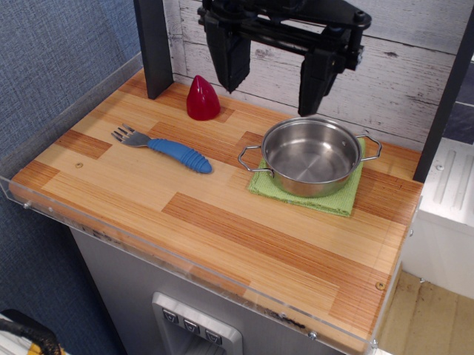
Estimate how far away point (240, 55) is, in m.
0.285
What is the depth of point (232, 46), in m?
0.272
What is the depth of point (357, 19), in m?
0.224
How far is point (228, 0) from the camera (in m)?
0.245
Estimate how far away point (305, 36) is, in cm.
24.7
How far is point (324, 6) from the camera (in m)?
0.232
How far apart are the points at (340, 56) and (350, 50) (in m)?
0.006
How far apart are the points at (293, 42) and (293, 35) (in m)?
0.004
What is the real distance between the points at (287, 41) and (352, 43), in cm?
3.6
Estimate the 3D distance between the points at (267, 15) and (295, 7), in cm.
1.5
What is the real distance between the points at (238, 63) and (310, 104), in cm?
5.7
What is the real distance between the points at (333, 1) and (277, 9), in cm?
3.1
